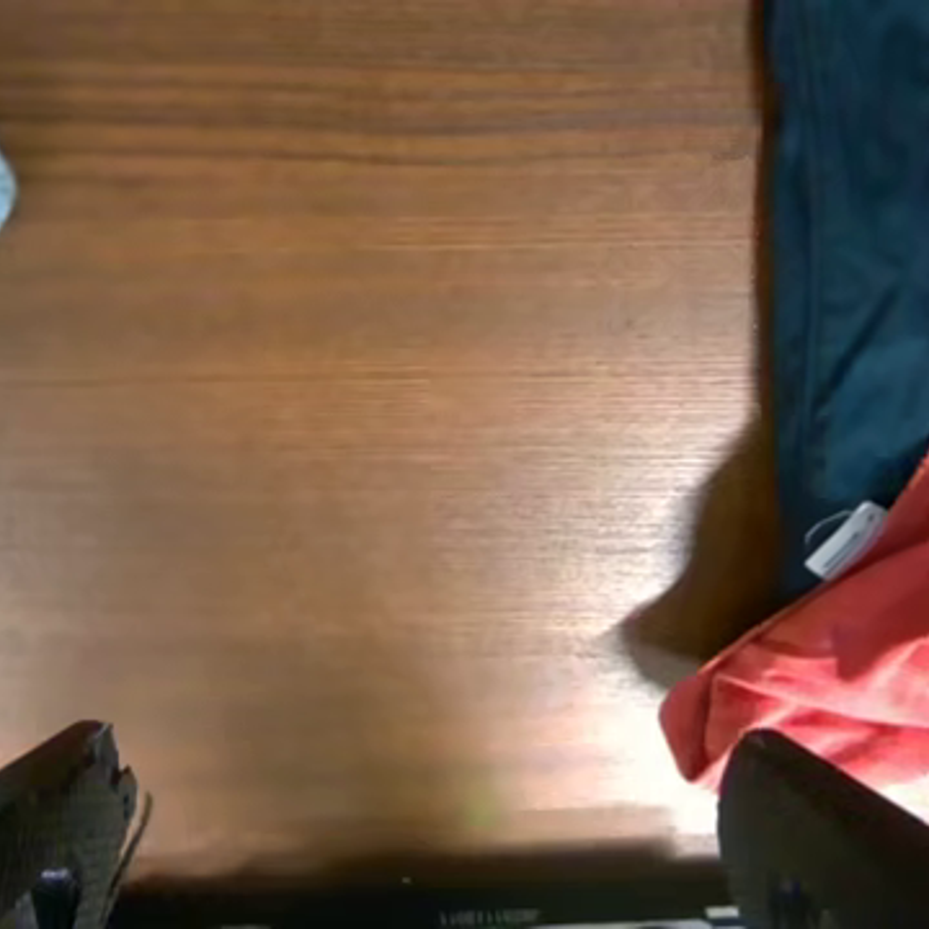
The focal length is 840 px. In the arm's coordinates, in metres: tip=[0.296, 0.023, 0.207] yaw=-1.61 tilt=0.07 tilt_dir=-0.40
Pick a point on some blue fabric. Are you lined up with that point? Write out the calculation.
Blue fabric: at (901, 132)
Where the gripper would land: (409, 343)
Error right in the image: about 0.151 m
Error up in the image: about 0.070 m
Image right, in the arm's axes = (cos(yaw), sin(yaw)) = (cos(-1.61), sin(-1.61)) = (-0.039, -0.999)
Image up, in the arm's axes = (-sin(yaw), cos(yaw)) = (0.999, -0.039)
Move = error right * image right + error up * image up = 0.151 * (-0.039, -0.999) + 0.070 * (0.999, -0.039) = (0.064, -0.154) m
Goal = tip + move = (0.296, 0.023) + (0.064, -0.154) = (0.360, -0.131) m
Length of the move = sqrt(0.064^2 + (-0.154)^2) = 0.167 m
Lined up (within 0.02 m)? 0.167 >= 0.02, so no
